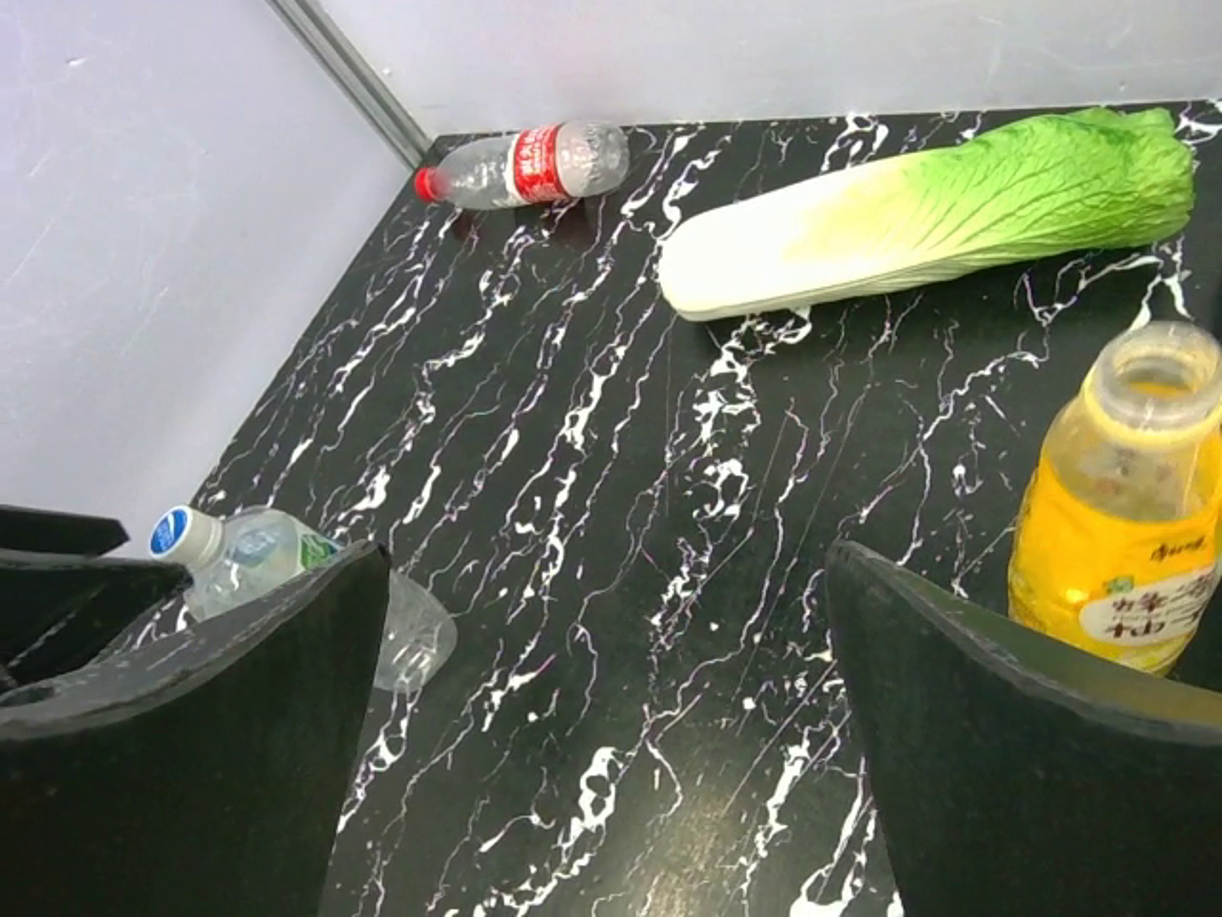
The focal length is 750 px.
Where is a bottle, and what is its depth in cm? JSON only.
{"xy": [579, 157], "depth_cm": 64.1}
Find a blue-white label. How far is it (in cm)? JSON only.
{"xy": [172, 526], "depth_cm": 37.0}
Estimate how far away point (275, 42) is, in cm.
74.0
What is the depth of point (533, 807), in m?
0.430
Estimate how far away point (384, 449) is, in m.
0.639
